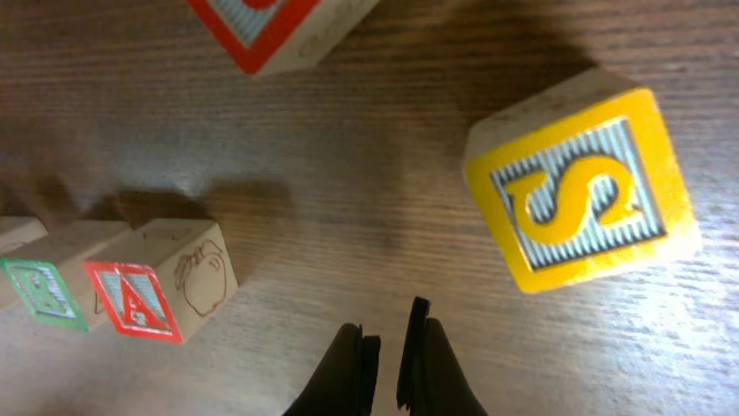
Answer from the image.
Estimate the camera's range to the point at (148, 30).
approximately 11.0 cm
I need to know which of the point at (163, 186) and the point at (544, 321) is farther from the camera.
the point at (163, 186)
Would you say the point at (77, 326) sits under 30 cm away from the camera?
yes
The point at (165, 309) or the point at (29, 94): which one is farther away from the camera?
the point at (29, 94)
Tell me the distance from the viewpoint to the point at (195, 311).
approximately 12.5 cm
